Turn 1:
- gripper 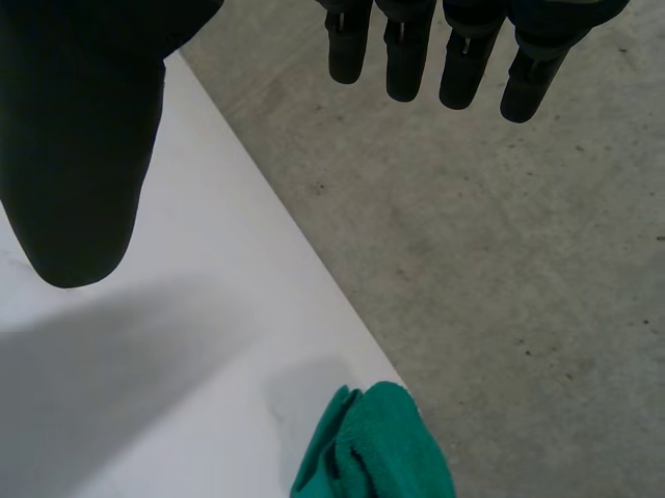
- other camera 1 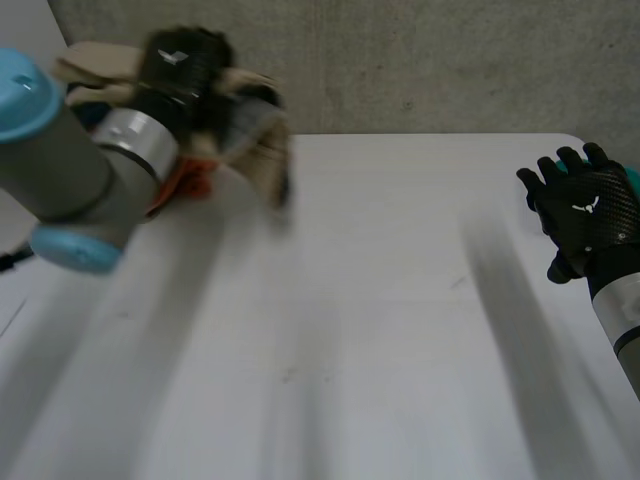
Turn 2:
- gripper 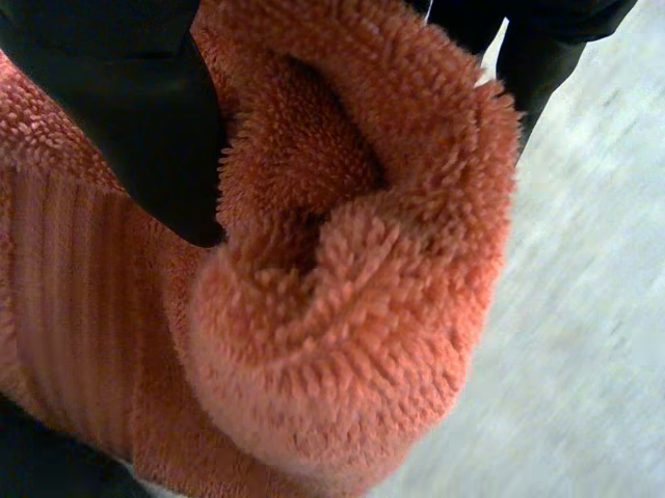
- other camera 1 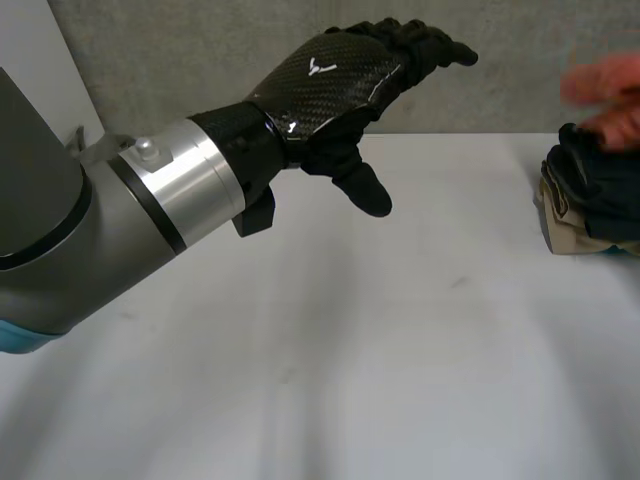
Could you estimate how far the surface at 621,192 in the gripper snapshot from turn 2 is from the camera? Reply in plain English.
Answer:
581 mm or so.
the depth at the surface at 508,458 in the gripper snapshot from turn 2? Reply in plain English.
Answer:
Maybe 516 mm.
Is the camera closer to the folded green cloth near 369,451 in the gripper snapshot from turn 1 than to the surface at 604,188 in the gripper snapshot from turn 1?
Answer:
yes
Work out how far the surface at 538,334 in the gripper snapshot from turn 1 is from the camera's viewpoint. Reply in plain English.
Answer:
Its depth is about 673 mm.
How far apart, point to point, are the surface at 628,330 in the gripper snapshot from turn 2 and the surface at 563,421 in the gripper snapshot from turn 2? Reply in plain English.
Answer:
Around 156 mm, point to point.
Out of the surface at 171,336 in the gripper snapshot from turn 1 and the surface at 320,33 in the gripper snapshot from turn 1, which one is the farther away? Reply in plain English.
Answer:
Looks like the surface at 320,33 in the gripper snapshot from turn 1.
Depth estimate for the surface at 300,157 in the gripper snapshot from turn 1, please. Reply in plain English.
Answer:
725 mm, roughly.
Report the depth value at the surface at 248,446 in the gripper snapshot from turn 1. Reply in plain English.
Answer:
311 mm.
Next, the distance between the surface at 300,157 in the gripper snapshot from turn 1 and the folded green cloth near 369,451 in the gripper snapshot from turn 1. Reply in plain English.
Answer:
Close to 521 mm.
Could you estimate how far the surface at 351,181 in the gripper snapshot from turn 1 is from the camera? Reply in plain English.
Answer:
I'd estimate 710 mm.
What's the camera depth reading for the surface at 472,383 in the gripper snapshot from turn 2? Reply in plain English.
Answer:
Around 521 mm.
